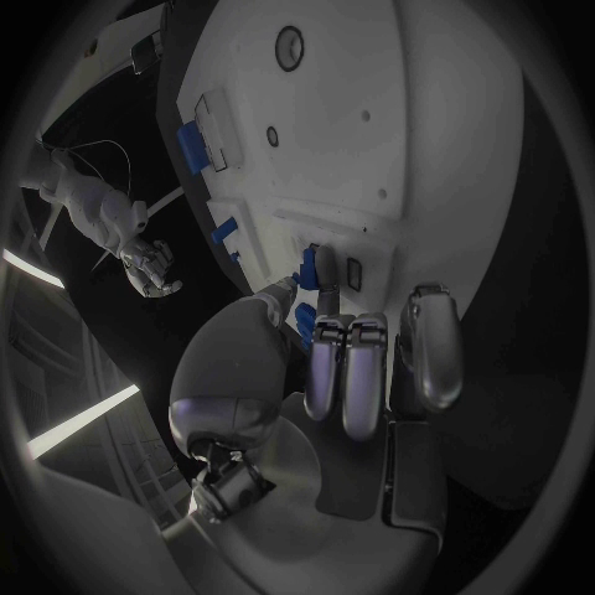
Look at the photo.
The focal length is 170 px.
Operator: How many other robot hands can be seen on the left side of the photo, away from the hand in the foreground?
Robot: One.
Operator: what is distance of the point at (x=279, y=135) to the camera
Answer in inches. Reply in plain English.
Robot: The point at (x=279, y=135) is at a depth of 4 inches.
Operator: quick q: the small blue peg seen at (x=308, y=263) farther from cam than the point at (x=339, y=123)? Write 1 for yes and 0 for no.
Robot: 1
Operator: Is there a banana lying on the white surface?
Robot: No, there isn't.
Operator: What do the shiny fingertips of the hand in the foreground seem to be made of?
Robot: Metal, or something metallic-looking.
